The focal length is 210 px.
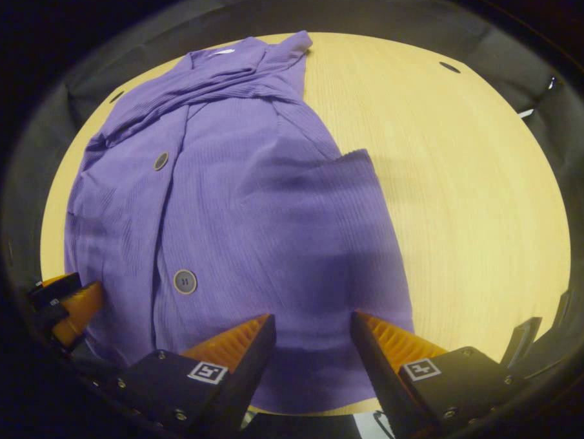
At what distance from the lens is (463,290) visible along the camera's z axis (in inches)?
4.30

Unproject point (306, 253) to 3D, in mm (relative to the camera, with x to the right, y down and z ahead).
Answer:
(8, 23, 125)

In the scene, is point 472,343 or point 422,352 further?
point 472,343

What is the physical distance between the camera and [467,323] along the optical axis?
100mm

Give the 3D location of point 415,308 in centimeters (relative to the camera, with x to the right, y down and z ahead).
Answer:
(8.0, 6.3, 11.0)

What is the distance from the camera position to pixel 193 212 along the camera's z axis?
0.143 metres

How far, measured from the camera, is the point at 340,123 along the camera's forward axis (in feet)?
0.544

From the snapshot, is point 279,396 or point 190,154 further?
point 190,154

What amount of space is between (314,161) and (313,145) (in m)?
0.016

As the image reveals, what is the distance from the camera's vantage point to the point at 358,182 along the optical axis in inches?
4.86

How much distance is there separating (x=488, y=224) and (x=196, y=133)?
0.269 meters

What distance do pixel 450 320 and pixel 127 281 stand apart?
0.836 feet

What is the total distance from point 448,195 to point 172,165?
22.6cm

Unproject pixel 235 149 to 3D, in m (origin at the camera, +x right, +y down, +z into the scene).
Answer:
(-0.044, -0.063, 0.155)

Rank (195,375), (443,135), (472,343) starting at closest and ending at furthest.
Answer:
(195,375), (472,343), (443,135)

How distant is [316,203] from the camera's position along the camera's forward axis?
0.425 ft

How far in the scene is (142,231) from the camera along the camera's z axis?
141mm

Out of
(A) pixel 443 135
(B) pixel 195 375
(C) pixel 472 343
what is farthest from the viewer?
(A) pixel 443 135

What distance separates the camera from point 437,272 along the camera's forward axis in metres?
0.117

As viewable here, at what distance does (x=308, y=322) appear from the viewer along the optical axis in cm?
11.5

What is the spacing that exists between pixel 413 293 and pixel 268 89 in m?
0.226

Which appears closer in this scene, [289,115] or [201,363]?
[201,363]
